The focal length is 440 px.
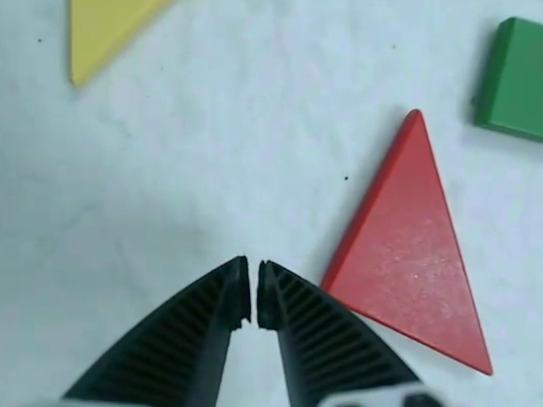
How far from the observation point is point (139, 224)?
5.70 inches

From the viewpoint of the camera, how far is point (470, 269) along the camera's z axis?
0.147m

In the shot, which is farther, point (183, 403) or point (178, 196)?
point (178, 196)

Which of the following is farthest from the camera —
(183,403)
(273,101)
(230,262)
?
(273,101)

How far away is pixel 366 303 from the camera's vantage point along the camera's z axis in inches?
5.51

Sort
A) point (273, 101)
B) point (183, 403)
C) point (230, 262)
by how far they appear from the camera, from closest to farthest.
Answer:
point (183, 403) < point (230, 262) < point (273, 101)

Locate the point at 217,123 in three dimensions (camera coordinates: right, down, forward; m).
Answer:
(-0.017, -0.025, 0.143)

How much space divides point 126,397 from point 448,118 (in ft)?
0.399

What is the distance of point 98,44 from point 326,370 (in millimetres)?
111

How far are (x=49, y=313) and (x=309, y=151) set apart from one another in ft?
0.327

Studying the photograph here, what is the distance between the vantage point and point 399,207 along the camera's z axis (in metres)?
0.139

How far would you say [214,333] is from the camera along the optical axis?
0.101 m

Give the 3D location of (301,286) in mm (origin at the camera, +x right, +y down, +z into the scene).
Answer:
(7, 21, 111)

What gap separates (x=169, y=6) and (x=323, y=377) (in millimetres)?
116

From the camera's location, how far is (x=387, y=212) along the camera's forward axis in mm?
139

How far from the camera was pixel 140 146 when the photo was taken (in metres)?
0.143

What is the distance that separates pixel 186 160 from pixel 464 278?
9.7 cm

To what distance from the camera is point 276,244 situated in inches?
5.74

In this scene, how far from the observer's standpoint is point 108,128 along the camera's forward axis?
14.2 cm

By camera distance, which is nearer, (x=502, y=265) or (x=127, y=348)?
(x=127, y=348)

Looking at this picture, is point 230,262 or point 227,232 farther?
point 227,232

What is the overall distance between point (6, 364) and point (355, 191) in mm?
128

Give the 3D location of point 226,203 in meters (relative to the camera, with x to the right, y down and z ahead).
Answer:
(-0.015, 0.000, 0.145)
